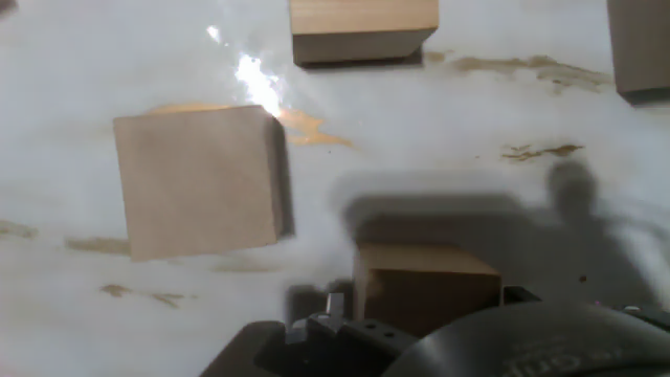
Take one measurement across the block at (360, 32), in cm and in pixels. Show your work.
True size ≈ 6.0 cm
Endpoints: (292, 32), (433, 32)
Apparent size = 433 − 292 = 141 px
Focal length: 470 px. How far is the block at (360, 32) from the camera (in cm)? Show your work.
Distance from the camera = focal length × true size ÷ apparent size = 470 × 6.0 ÷ 141 = 20.0 cm
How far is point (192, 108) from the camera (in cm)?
24.0
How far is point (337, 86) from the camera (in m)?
0.246
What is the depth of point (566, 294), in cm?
26.5
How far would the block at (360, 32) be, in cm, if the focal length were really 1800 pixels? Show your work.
Distance from the camera = focal length × true size ÷ apparent size = 1800 × 6.0 ÷ 141 = 76.6 cm
